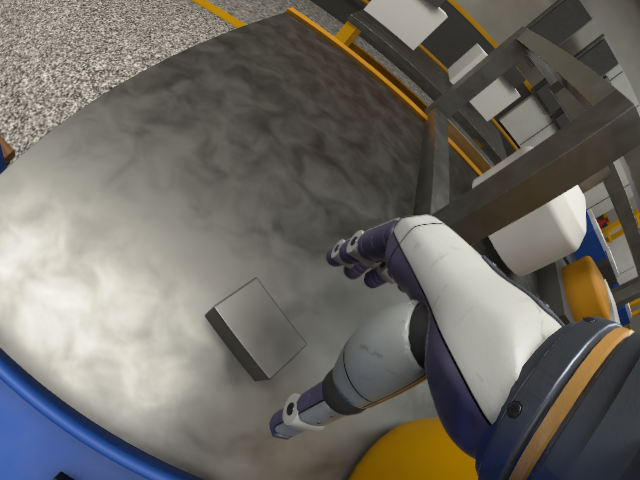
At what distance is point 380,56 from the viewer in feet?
11.916

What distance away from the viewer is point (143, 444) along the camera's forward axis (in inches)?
8.62

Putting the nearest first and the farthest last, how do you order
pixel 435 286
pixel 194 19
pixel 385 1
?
1. pixel 435 286
2. pixel 385 1
3. pixel 194 19

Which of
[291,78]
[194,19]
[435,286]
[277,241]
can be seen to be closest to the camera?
[435,286]

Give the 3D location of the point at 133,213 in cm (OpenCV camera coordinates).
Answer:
(-20.9, -3.0, 31.3)

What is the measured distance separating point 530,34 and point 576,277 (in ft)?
2.587

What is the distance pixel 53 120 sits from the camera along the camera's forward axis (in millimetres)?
1032

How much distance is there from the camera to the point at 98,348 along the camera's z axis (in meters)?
0.236

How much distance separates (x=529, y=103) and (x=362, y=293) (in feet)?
14.613

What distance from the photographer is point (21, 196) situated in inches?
9.26

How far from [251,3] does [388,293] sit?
3.265 m

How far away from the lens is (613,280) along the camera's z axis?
2.182 metres

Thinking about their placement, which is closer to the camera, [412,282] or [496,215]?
[412,282]

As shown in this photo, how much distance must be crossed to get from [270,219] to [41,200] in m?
0.292

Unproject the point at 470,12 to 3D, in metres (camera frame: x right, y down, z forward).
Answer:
(2.056, -3.108, 3.203)

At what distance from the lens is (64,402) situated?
183mm

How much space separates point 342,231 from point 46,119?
4.965 ft

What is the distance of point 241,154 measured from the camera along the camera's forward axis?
43.9 cm

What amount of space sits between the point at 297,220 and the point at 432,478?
1.178ft

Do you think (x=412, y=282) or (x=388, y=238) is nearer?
(x=412, y=282)

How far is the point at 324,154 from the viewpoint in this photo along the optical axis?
0.546m

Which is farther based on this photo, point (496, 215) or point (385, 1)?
point (385, 1)

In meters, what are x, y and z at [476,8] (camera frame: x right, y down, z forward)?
(2.127, -3.146, 3.128)
